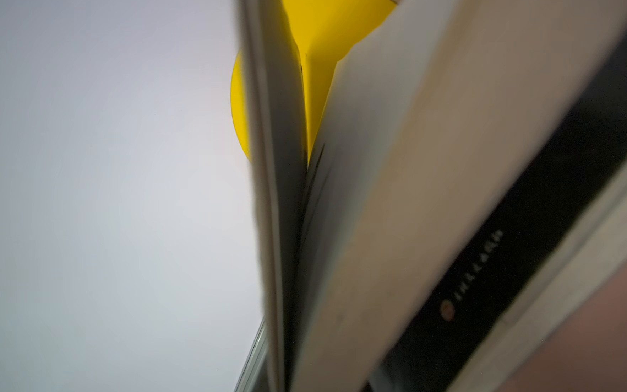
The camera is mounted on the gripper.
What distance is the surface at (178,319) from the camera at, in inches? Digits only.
18

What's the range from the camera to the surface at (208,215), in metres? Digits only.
0.38

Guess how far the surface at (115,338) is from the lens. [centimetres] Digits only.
44

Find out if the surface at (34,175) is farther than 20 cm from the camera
Yes.

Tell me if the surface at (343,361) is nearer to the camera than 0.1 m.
Yes.

